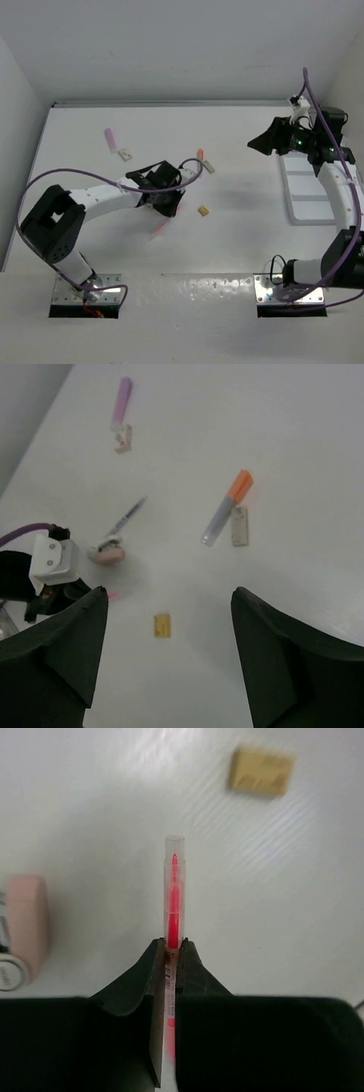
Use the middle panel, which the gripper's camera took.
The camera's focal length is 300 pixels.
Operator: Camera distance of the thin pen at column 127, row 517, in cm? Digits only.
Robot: 53.0
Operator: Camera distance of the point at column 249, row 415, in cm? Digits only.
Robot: 46.1
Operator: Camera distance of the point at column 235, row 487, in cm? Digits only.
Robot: 41.4
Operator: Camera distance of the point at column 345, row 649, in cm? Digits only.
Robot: 7.2
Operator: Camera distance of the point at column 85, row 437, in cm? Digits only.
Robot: 66.5
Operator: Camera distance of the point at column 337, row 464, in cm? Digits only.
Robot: 37.4
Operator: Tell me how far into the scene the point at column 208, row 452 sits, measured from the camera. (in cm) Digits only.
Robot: 48.0
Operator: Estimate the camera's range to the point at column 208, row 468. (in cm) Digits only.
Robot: 47.2
